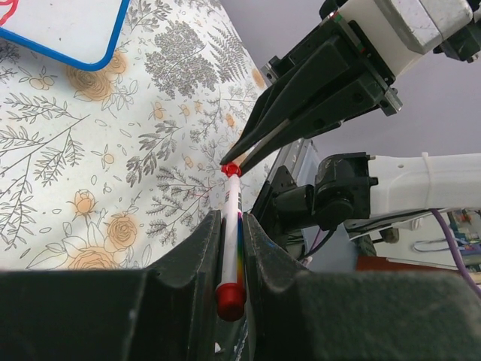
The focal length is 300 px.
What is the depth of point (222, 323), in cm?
30.9
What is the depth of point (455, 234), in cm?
260.9
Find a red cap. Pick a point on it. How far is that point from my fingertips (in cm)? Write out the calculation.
Where the fingertips would meet: at (231, 219), depth ~ 14.9 cm
Red cap: at (231, 296), depth ~ 8.9 cm
Forward = object depth - fingertip depth = 8.9 - 14.9 = -6.0 cm
Right of the fingertips ~ 0.0 cm
Down from the fingertips ~ 1.6 cm
Total distance = sqrt(forward**2 + right**2 + down**2) = sqrt((-6.0)**2 + 0.0**2 + 1.6**2) = 6.2 cm
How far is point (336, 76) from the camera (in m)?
0.188
